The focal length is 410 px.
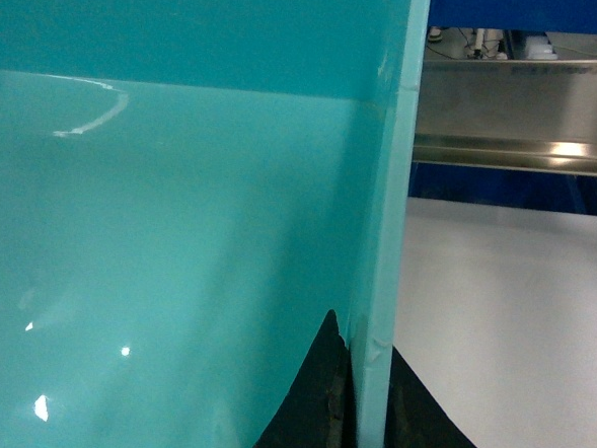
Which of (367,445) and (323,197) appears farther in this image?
(323,197)

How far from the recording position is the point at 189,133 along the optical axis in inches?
7.86

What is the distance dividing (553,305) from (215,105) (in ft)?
1.13

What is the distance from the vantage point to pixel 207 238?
18.3cm

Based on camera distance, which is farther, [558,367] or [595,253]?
[595,253]

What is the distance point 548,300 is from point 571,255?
61 millimetres

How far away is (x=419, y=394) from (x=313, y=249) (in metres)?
0.11

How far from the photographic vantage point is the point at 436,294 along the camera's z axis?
1.236 feet

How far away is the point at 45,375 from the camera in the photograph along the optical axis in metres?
0.17

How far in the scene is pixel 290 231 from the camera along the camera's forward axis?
18.0 centimetres

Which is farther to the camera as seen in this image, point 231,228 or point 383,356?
point 231,228

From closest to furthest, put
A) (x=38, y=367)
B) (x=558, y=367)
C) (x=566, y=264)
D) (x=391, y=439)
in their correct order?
(x=391, y=439)
(x=38, y=367)
(x=558, y=367)
(x=566, y=264)

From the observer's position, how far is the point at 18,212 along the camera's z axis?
19.5 centimetres

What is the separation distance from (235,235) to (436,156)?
0.26 metres

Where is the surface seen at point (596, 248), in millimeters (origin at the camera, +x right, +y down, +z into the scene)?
(298, 25, 395)

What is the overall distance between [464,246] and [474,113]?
136 mm

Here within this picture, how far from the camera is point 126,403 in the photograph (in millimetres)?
163

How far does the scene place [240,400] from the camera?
0.523 ft

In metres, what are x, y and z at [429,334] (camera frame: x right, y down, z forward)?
(0.116, 0.099, 0.355)

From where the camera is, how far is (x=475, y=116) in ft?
1.12

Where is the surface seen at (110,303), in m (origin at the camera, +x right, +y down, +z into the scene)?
(-0.081, 0.035, 0.177)

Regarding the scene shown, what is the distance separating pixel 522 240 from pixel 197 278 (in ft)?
1.17

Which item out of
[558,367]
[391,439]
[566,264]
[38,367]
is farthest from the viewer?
[566,264]
